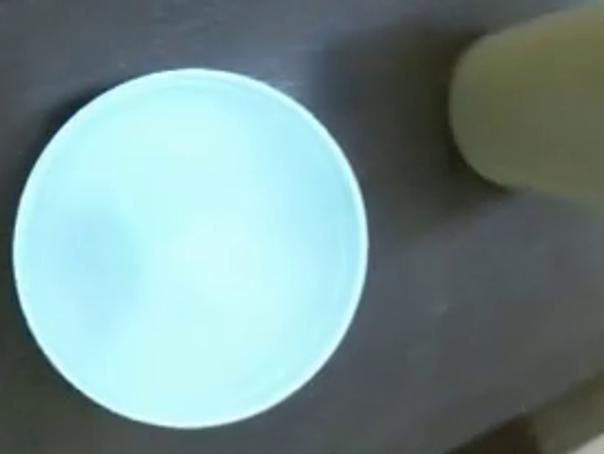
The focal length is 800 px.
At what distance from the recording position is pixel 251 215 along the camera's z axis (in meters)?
0.281

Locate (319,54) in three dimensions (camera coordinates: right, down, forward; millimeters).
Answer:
(8, -68, 315)

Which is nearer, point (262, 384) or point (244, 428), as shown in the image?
point (262, 384)

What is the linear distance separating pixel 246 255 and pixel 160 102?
68 mm

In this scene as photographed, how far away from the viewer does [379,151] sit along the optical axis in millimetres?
328

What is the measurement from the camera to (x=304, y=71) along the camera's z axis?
31.3 centimetres

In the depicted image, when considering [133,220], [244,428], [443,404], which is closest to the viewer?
[133,220]

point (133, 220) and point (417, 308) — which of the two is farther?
point (417, 308)

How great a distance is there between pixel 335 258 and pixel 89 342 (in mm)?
88

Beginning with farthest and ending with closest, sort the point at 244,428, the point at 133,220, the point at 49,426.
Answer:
the point at 244,428
the point at 49,426
the point at 133,220

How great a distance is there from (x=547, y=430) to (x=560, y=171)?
14.4cm

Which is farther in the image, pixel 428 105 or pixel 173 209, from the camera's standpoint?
pixel 428 105

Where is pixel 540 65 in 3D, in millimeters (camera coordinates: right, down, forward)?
(84, -55, 268)

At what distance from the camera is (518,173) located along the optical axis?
0.309 m

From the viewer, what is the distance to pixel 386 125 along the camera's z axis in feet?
1.075

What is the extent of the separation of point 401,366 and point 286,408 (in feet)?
0.177

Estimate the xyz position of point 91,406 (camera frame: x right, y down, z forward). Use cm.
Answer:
(-8.0, 6.9, 29.6)

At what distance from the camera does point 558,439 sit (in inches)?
13.99

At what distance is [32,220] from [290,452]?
156 mm

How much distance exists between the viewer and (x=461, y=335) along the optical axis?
0.350 meters

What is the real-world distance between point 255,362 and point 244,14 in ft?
0.432

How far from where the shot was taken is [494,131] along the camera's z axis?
0.998 feet

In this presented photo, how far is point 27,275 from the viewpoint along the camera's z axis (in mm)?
232
